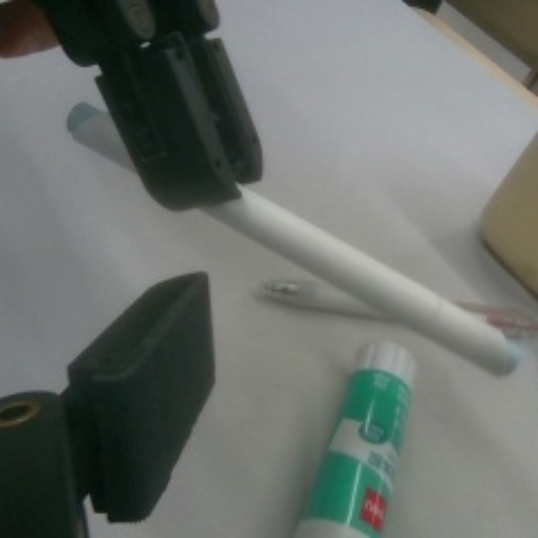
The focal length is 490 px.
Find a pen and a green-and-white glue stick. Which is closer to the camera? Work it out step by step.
Pen: pixel (303, 294), depth ≈ 21.1 cm
Green-and-white glue stick: pixel (346, 509), depth ≈ 14.0 cm
Compare the depths: 14.0 < 21.1
Closer to the camera: green-and-white glue stick
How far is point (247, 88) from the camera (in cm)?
31.9
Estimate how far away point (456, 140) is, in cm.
37.2
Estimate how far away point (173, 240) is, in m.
0.216
